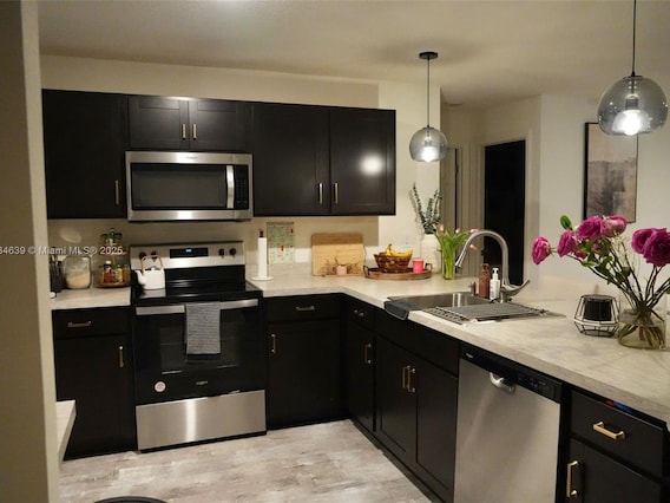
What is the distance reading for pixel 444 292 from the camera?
325cm

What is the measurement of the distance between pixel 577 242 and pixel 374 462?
5.75 ft

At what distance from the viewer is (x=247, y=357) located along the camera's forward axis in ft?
11.2

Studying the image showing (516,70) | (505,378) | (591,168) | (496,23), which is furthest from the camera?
(591,168)

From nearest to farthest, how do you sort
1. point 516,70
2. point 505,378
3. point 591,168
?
1. point 505,378
2. point 516,70
3. point 591,168

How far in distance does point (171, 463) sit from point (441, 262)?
7.36 ft

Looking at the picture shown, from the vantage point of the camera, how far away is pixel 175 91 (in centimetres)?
381

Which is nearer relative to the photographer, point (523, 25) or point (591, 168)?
point (523, 25)

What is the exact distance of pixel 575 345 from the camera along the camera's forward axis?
1.95 metres

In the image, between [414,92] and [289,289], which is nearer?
[289,289]

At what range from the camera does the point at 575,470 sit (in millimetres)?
1693

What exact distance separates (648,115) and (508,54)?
4.85 feet

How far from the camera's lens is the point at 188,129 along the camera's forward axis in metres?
3.48

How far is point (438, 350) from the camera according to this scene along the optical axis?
2.50 m

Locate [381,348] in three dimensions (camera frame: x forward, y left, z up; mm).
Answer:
(3106, -262, -545)

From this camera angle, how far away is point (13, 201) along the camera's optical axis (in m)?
0.87

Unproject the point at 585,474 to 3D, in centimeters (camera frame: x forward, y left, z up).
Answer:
(167, -76, -68)

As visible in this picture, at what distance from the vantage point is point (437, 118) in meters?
4.46

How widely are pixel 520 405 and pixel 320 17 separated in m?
2.10

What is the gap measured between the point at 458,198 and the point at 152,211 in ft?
11.3

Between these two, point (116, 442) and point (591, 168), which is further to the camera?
point (591, 168)

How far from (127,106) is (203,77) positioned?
26.8 inches

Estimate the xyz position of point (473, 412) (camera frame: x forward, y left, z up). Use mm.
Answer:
(2246, -564, -655)
